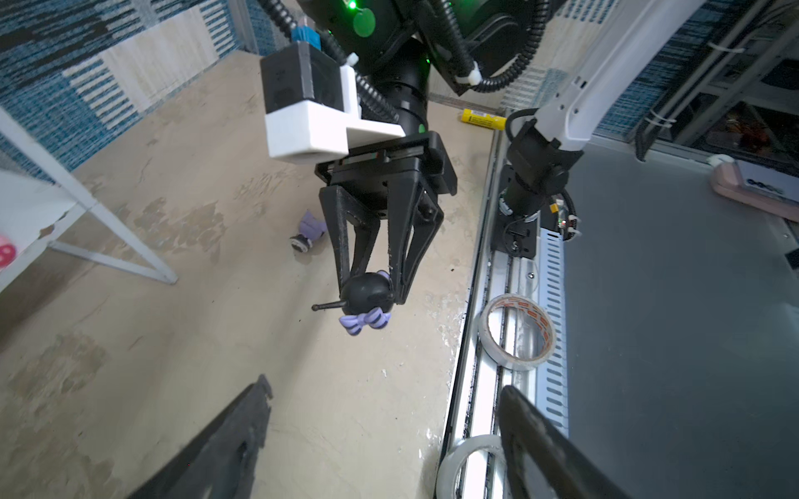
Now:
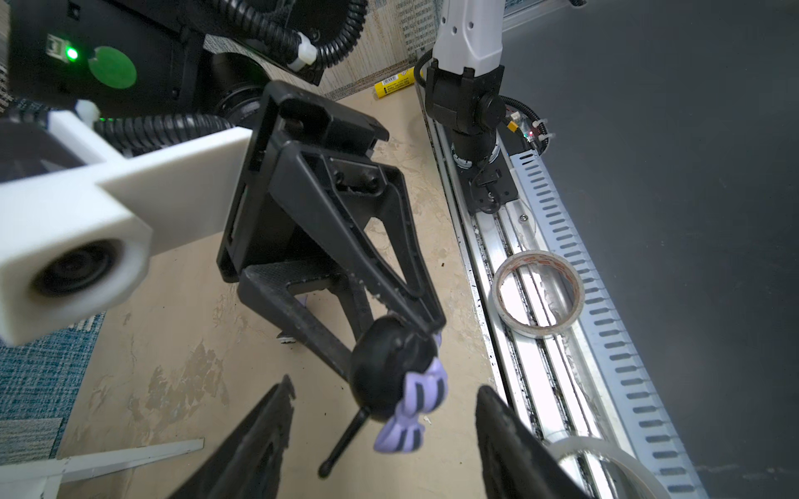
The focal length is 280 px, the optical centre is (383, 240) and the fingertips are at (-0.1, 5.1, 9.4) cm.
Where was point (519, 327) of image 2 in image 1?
[493, 347]
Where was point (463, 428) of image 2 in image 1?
[410, 394]
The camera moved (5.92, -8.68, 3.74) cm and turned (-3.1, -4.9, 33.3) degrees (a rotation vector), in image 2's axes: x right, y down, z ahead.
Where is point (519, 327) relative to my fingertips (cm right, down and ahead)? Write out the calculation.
In image 1: (493, 347)
Lens distortion: small
Without the rotation = (493, 347) rotated by (3.1, 4.9, -33.3) degrees = (557, 248)
Parallax in y = 248 - 327 = -79 px
Pixels from centre = 248 - 240 = 8 px
Depth = (focal length * move down - pixels from centre * move ahead) / parallax = (280 * (-8.68) - 8 * 3.74) / (-79) = (-2430.4 - 29.92) / (-79) = -2460.32 / (-79) = 31.1 cm
Right of the camera ~ 15.2 cm
Down from the camera ~ 9.0 cm
From the fingertips = (right, down, depth) - fingertips = (15.2, 9.0, 31.1) - (-0.1, 5.1, 9.4) = (15.3, 3.9, 21.7) cm
Would closing now pinch that exact spot? no
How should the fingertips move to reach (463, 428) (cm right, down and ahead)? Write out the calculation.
In image 1: (410, 394)
Lens distortion: small
Without the rotation = (410, 394) rotated by (3.1, 4.9, -33.3) degrees = (508, 333)
Parallax in y = 333 - 428 = -95 px
Pixels from centre = 333 - 240 = 93 px
Depth = (focal length * move down - pixels from centre * move ahead) / parallax = (280 * (-8.68) - 93 * 3.74) / (-95) = (-2430.4 - 347.82) / (-95) = -2778.22 / (-95) = 29.2 cm
Right of the camera ~ 8.4 cm
Down from the camera ~ 18.3 cm
From the fingertips = (right, down, depth) - fingertips = (8.4, 18.3, 29.2) - (-0.1, 5.1, 9.4) = (8.5, 13.2, 19.8) cm
Would closing now pinch that exact spot? no
